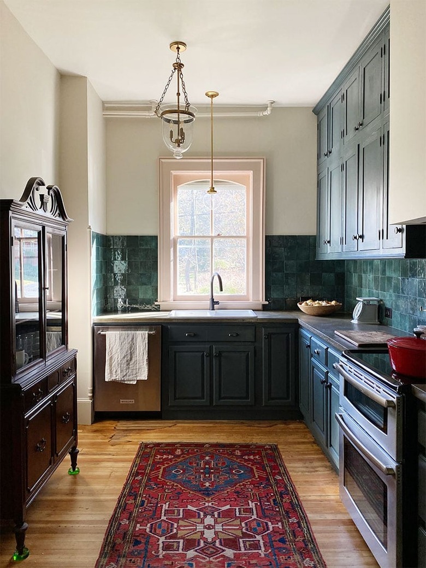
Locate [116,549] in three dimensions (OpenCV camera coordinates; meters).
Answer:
(-0.47, 1.28, 2.04)

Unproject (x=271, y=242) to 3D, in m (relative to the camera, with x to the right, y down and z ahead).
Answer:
(0.58, -0.41, 4.22)

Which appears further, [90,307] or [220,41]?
[90,307]

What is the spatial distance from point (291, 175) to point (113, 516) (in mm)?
3284

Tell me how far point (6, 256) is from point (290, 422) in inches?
107

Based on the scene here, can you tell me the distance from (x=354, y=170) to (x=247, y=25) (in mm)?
1209

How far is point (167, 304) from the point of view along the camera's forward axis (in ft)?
13.8

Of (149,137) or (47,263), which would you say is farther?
(149,137)

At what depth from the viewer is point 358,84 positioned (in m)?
3.00

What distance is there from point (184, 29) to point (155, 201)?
67.4 inches

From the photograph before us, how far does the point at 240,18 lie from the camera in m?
2.64

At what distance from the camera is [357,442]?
6.63 feet

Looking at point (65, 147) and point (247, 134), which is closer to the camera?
point (65, 147)

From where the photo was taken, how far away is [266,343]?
3.66 metres

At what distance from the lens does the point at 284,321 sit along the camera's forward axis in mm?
3635

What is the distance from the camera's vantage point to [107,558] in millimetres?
1972

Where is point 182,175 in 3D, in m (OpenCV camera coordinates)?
(-0.30, -1.09, 4.25)

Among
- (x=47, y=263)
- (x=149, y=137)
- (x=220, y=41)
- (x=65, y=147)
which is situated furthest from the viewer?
(x=149, y=137)

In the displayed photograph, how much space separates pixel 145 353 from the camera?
362 cm

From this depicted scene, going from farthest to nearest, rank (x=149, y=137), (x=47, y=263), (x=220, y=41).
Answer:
(x=149, y=137), (x=220, y=41), (x=47, y=263)

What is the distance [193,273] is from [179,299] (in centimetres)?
29

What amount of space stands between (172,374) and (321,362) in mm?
1370

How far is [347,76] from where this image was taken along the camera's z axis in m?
3.23
